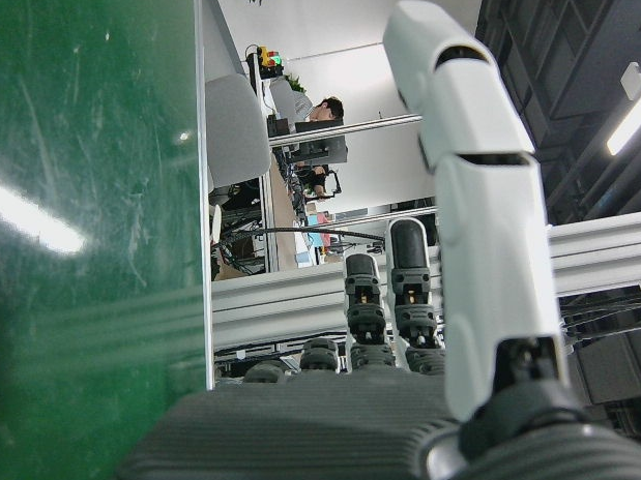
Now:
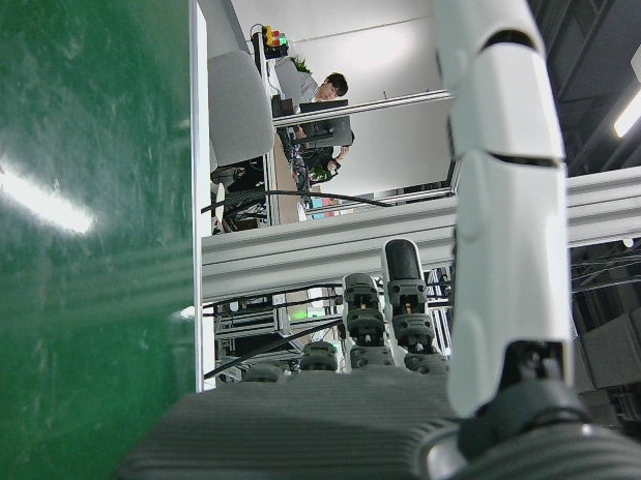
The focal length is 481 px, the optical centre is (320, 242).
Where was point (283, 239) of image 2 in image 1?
[286, 285]
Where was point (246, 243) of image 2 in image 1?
[249, 290]
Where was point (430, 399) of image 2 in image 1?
on the gripper
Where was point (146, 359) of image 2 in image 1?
hidden
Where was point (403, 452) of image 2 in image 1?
on the gripper
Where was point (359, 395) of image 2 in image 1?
on the gripper
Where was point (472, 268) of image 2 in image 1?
on the gripper
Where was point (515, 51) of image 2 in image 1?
moved
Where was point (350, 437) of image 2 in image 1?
on the gripper
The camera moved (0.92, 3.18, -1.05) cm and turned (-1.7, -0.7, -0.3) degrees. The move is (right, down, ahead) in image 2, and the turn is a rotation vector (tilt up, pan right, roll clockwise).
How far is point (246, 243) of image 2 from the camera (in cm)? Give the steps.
Match in image 1: (249, 290)
Lens distortion: small
Corrected for the turn = (249, 290) rotated by (1.7, 0.7, 0.3) degrees = (255, 275)
Parallax in y = 275 - 243 = 32 px
Pixels from centre = 275 - 242 = 33 px
Depth = (focal length * move down - pixels from centre * move ahead) / parallax = (481 * 3.18 - 33 * (-1.05)) / 32 = (1529.58 - (-34.65)) / 32 = 1564.23 / 32 = 48.9 cm
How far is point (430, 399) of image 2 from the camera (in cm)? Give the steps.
Match in image 1: it moves with the camera, so can't triangulate
Depth by eye: about 8.6 cm
